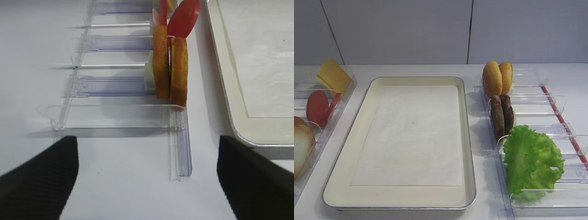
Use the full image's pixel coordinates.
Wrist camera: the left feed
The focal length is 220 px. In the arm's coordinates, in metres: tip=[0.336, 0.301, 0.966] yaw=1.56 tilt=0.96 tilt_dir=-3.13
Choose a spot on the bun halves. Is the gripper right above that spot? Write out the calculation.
Bun halves: at (178, 66)
Spot straight below the gripper: (152, 204)
Offset right in the picture: about 0.033 m
Offset up in the picture: about 0.124 m
Picture right, in the arm's axes = (cos(yaw), sin(yaw)) = (cos(1.56), sin(1.56)) = (0.011, 1.000)
Picture up, in the arm's axes = (-sin(yaw), cos(yaw)) = (-1.000, 0.011)
Move = offset right * picture right + offset up * picture up = 0.033 * (0.011, 1.000) + 0.124 * (-1.000, 0.011) = (-0.124, 0.034) m
New position = tip + move = (0.336, 0.301) + (-0.124, 0.034) = (0.212, 0.335) m
Length of the move = sqrt((-0.124)^2 + 0.034^2) = 0.129 m
Lined up (within 0.02 m)? 0.129 >= 0.02, so no
